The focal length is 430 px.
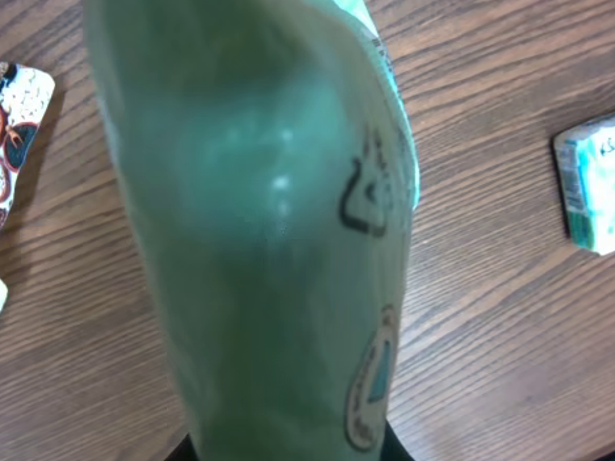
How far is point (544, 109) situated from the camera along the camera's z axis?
0.827ft

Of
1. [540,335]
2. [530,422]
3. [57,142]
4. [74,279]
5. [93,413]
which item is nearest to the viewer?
[57,142]

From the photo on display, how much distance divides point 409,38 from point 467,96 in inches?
1.84

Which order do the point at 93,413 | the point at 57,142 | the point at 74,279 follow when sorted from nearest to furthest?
the point at 57,142, the point at 74,279, the point at 93,413

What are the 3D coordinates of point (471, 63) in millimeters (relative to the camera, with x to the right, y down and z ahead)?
(89, -91, 236)

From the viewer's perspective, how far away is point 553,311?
300mm

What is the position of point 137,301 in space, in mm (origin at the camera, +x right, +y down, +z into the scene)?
(-99, 41, 245)

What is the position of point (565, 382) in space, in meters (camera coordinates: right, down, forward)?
(0.193, 0.114, 0.323)

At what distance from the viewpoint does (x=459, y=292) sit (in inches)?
11.08

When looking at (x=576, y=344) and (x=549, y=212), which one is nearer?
(x=549, y=212)

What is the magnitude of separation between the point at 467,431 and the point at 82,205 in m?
0.306

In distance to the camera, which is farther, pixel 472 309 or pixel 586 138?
pixel 472 309

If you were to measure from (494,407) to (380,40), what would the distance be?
10.62 inches

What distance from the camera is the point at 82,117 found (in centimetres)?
21.0

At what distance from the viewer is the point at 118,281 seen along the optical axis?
23.9 cm

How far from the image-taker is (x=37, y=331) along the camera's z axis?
24.0 centimetres

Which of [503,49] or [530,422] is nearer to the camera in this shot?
[503,49]

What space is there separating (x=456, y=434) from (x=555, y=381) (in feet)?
0.273

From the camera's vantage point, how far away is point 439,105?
24.0 cm

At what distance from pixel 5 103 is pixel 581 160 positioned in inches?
11.37

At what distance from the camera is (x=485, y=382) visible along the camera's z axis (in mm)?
310

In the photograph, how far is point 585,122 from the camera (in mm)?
259

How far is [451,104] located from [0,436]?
33.6 centimetres
